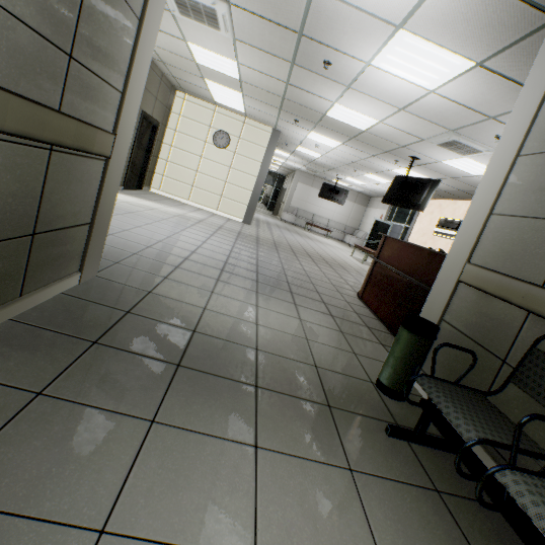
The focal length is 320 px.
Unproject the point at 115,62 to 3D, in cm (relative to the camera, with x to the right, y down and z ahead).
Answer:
(-101, -136, 209)

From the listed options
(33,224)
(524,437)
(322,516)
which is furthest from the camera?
(33,224)

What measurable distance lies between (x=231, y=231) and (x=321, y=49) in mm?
4728

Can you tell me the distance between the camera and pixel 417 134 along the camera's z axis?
6.31m

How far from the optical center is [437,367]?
2.71 metres

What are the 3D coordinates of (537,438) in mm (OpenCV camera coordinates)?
(1468, 915, 1774)

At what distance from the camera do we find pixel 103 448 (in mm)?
1324

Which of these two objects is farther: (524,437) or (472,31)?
(472,31)

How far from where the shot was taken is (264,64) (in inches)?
222

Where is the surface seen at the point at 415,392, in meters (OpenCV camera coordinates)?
(1.24, 1.03, 2.78)

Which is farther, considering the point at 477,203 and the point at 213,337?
the point at 477,203

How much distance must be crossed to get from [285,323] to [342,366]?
76 cm

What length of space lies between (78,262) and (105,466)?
1.74m

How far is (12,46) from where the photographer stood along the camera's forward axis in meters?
1.33

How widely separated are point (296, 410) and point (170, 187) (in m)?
10.3

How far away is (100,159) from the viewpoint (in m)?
2.33

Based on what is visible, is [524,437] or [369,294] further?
[369,294]

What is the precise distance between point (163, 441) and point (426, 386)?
1387 mm

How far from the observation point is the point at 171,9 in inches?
188

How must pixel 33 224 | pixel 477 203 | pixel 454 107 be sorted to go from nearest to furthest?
pixel 33 224
pixel 477 203
pixel 454 107

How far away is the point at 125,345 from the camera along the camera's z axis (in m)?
2.03

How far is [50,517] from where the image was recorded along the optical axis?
3.42 feet

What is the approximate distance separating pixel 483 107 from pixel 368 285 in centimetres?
303
